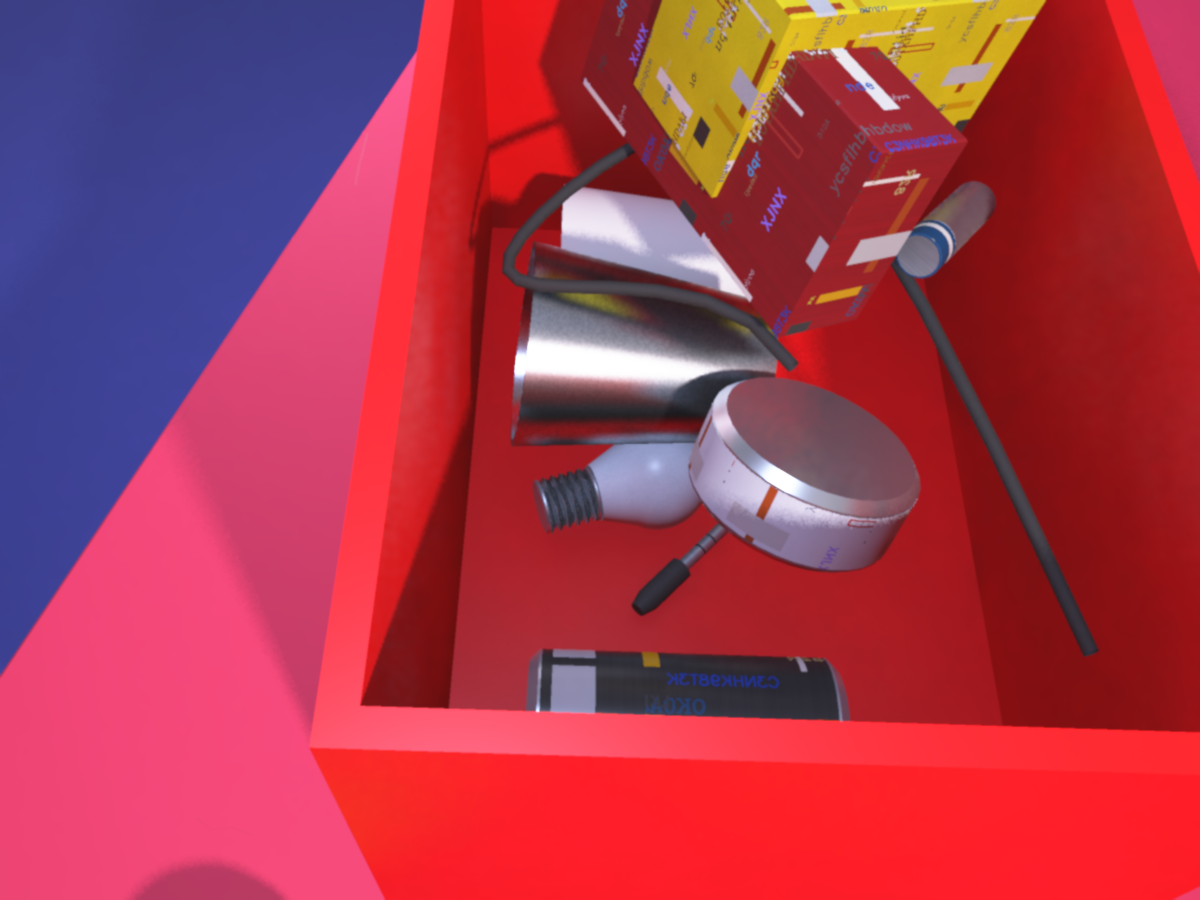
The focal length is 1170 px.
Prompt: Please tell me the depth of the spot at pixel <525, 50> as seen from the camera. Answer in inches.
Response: 21.7 in

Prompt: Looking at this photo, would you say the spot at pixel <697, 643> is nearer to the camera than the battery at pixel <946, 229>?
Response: no

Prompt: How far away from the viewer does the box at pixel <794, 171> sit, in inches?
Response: 15.8 in

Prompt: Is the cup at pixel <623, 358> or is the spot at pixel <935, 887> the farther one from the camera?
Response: the cup at pixel <623, 358>

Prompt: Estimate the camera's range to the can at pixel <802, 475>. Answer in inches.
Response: 16.4 in

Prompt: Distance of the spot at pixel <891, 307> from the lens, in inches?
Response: 24.9 in

